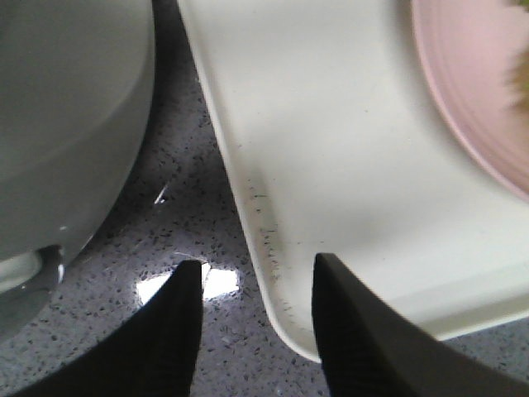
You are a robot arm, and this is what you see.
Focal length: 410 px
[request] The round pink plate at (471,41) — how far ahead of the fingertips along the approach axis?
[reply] The round pink plate at (471,41) is 10.1 cm ahead.
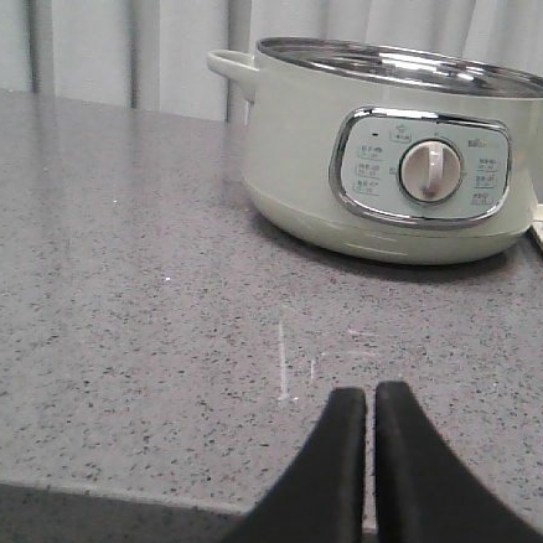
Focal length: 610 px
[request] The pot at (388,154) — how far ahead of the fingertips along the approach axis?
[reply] The pot at (388,154) is 29.0 cm ahead.
